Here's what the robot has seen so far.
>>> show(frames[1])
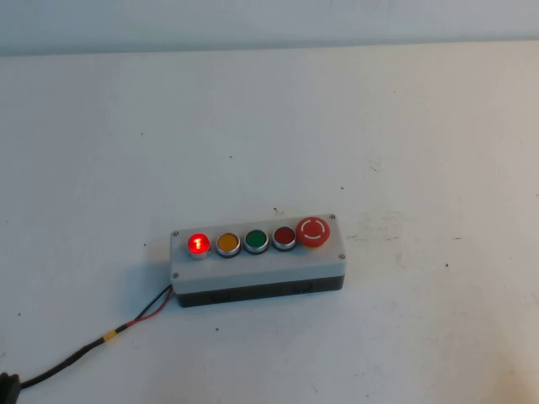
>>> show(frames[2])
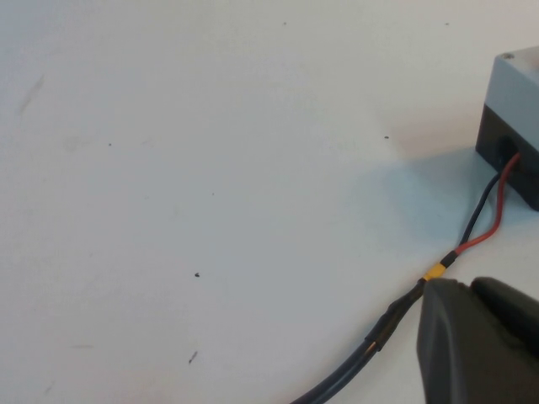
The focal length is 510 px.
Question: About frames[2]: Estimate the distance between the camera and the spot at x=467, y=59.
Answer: ~429 millimetres

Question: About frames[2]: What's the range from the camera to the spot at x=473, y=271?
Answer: ~275 millimetres

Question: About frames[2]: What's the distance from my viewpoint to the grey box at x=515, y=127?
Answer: ~292 millimetres

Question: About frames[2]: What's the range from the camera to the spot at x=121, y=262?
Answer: ~310 millimetres

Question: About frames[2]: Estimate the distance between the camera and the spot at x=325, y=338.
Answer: ~256 millimetres

